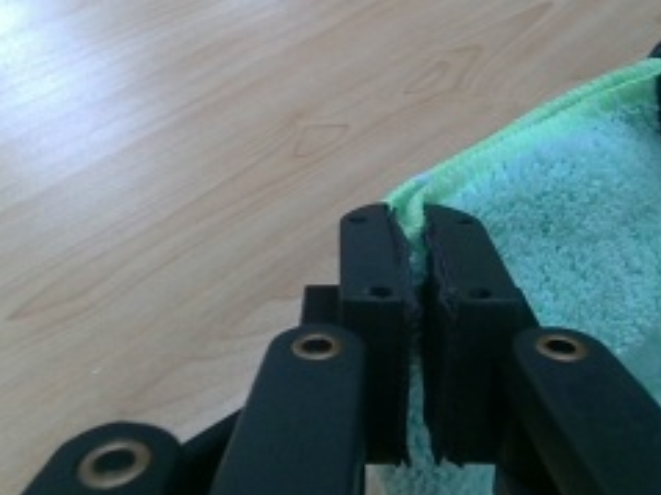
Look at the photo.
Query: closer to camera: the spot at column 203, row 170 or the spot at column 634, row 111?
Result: The spot at column 634, row 111.
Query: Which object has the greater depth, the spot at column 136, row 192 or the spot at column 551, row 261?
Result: The spot at column 136, row 192.
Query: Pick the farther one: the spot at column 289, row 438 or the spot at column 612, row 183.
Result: The spot at column 612, row 183.
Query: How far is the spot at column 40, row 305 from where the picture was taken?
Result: Around 21.3cm.
